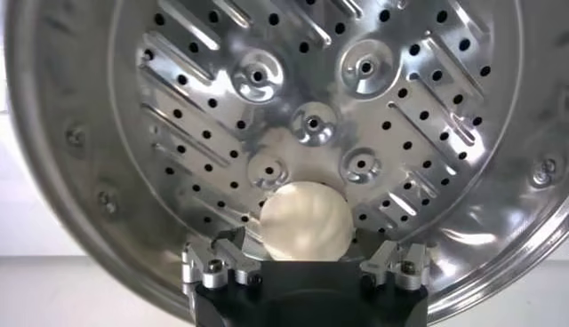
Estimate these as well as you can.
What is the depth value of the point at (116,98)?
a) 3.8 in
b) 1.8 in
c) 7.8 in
c)
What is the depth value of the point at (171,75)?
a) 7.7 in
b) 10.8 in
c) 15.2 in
a)
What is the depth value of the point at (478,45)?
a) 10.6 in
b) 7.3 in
b)
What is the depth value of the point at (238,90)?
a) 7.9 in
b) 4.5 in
a)
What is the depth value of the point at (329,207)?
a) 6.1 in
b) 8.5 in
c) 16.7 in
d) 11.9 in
b)
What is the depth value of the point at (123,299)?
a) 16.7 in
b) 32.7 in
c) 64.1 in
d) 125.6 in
a)
